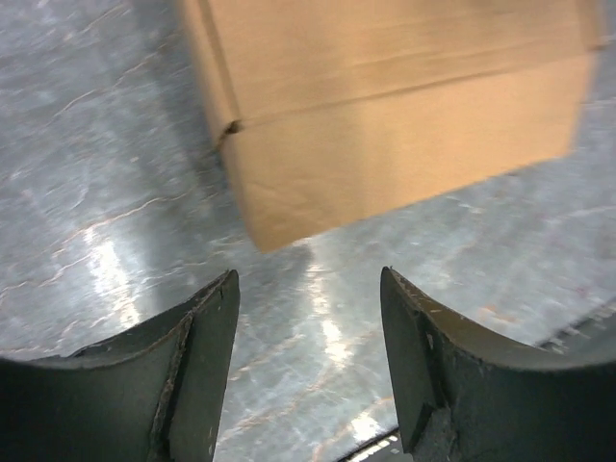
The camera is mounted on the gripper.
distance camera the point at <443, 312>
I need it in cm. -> 10 centimeters.
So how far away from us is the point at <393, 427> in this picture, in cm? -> 21 centimeters.
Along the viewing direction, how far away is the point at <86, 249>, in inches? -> 6 inches.
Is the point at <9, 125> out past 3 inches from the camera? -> Yes.
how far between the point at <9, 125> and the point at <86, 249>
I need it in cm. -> 6 centimeters.
